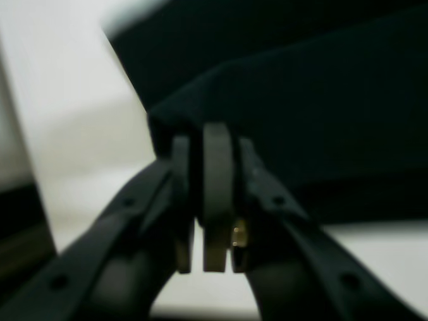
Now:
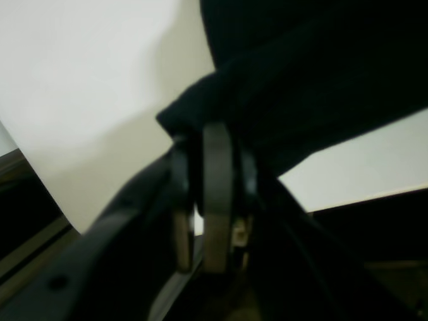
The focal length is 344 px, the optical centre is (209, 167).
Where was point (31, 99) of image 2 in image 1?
[72, 176]
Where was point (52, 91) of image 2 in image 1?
[94, 177]
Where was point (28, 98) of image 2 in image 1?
[70, 174]
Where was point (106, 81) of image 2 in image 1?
hidden
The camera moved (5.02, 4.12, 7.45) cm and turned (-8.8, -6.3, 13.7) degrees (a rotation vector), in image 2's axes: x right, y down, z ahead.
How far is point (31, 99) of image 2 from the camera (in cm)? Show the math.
Same point in image 1: (72, 176)
Lens distortion: small
Corrected for the turn = (72, 176) rotated by (8.8, 6.3, -13.7) degrees = (113, 151)
Shift in x = 113 − 31 = 82 px
Pixels from centre = 113 − 209 = -96 px
Depth = (focal length × move right − pixels from centre × move ahead) / shift = (344 × 5.02 − (-96) × 7.45) / 82 = (1726.88 − (-715.2)) / 82 = 2442.08 / 82 = 29.8 cm
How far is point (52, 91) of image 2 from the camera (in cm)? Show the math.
Same point in image 1: (94, 177)
Lens distortion: small
Corrected for the turn = (94, 177) rotated by (8.8, 6.3, -13.7) degrees = (134, 147)
Shift in x = 134 − 52 = 82 px
Pixels from centre = 134 − 209 = -75 px
Depth = (focal length × move right − pixels from centre × move ahead) / shift = (344 × 5.02 − (-75) × 7.45) / 82 = (1726.88 − (-558.75)) / 82 = 2285.63 / 82 = 27.9 cm
